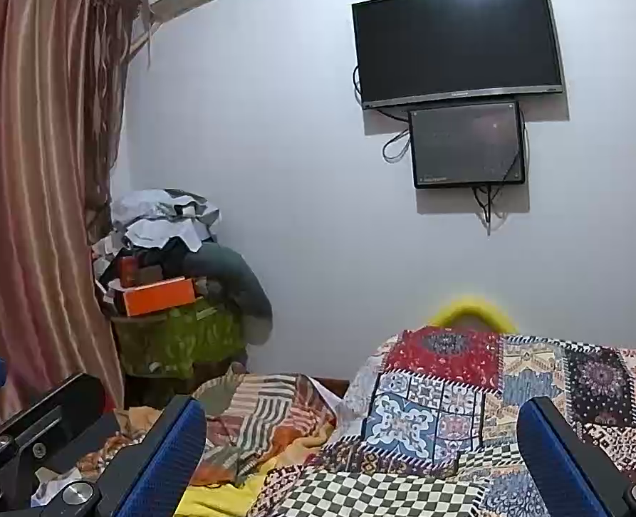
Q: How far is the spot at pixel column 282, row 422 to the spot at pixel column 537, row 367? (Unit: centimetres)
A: Looks like 66.8 cm.
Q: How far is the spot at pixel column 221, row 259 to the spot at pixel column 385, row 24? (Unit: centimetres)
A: Looks like 111.8 cm.
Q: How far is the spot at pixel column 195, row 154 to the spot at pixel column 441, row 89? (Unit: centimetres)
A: Looks like 116.5 cm.
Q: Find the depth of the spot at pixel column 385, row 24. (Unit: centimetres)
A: Its depth is about 146.7 cm.
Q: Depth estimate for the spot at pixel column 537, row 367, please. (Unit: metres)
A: Roughly 0.807 m.
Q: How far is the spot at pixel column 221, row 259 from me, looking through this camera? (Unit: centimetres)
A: Roughly 176.6 cm.
